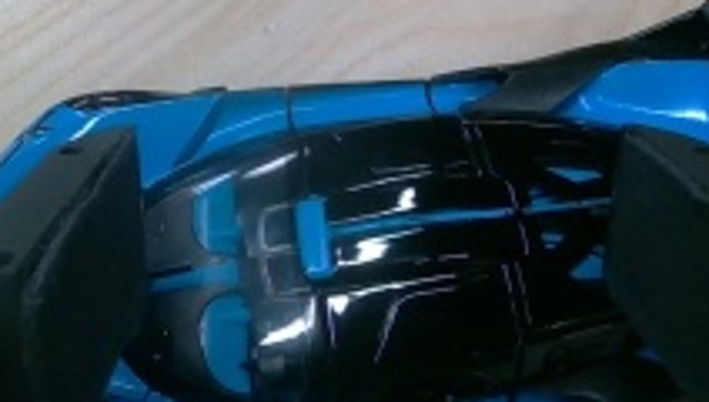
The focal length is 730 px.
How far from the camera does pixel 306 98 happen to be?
0.399 ft

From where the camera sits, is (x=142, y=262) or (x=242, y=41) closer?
(x=142, y=262)

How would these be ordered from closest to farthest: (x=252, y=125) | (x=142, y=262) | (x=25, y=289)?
(x=25, y=289)
(x=142, y=262)
(x=252, y=125)

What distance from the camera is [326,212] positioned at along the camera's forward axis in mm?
103

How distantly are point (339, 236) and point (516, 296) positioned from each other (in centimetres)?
2.6

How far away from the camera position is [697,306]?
0.078 metres

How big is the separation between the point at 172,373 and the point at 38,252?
29 mm

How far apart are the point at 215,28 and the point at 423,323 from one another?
0.086 metres

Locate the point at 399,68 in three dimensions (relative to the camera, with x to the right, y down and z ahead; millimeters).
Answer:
(9, -28, 155)

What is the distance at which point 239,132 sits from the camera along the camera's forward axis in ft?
0.383

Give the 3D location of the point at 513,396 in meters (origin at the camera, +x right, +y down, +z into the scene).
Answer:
(0.022, 0.027, 0.105)

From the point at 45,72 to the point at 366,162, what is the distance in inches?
3.14

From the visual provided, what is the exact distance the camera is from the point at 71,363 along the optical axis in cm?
7.2

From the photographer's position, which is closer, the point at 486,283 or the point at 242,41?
the point at 486,283

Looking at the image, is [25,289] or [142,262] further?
[142,262]

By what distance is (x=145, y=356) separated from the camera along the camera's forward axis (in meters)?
0.091

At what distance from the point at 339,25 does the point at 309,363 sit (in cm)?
8.4

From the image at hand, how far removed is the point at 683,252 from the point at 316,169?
0.164ft

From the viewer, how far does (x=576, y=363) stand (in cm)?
10.2

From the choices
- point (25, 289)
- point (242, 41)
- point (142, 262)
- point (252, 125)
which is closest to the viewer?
point (25, 289)

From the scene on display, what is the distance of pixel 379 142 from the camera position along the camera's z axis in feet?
0.342

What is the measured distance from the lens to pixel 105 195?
0.080 m

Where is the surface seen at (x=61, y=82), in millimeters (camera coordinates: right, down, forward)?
(-61, -25, 146)
